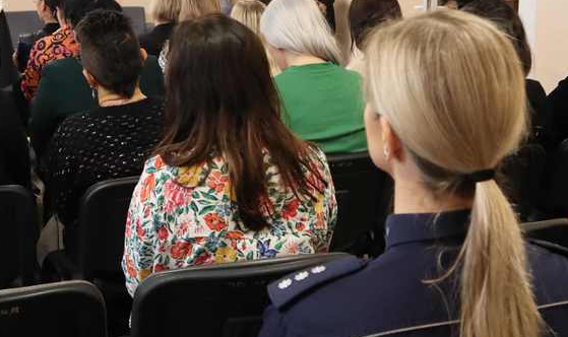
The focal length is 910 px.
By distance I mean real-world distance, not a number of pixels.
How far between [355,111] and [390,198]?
28cm

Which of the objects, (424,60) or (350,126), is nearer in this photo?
(424,60)

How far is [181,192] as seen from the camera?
1.81 m

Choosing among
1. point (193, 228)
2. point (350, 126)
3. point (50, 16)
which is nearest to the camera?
point (193, 228)

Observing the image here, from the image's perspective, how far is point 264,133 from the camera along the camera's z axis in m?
1.88

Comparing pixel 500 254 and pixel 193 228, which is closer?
pixel 500 254

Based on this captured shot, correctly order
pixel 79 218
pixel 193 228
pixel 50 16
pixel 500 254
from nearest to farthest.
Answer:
pixel 500 254 < pixel 193 228 < pixel 79 218 < pixel 50 16

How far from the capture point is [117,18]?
252cm

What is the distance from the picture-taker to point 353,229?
264 cm

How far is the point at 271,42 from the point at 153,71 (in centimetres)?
89

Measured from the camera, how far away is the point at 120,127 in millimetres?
2344

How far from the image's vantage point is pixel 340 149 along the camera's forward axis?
8.83 ft

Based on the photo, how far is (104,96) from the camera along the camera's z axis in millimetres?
2459

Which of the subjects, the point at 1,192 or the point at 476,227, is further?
the point at 1,192

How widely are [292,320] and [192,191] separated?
81 cm

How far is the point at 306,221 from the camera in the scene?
1899 mm

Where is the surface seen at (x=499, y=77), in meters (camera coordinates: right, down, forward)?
(0.24, -0.10, 1.04)

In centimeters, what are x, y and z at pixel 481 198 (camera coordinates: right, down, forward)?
(22, 3, 104)

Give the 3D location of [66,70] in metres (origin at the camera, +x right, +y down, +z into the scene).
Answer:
(-0.75, -0.34, 3.09)

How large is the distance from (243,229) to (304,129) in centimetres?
87

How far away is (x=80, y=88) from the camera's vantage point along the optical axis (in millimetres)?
3087

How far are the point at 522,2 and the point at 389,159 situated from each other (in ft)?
12.9

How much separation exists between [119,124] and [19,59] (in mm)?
2903
